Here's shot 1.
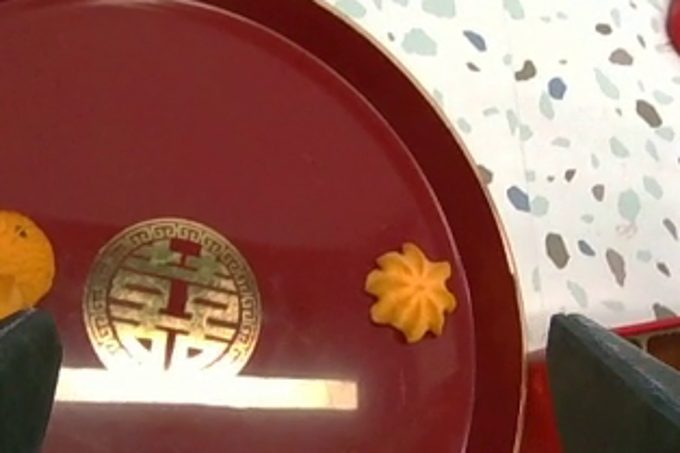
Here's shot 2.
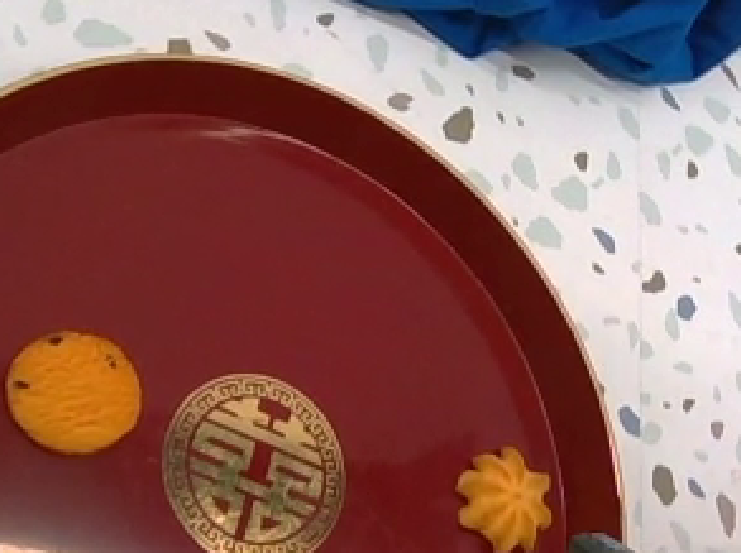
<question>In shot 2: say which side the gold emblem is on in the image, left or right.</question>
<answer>left</answer>
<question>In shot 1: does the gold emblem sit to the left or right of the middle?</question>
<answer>left</answer>
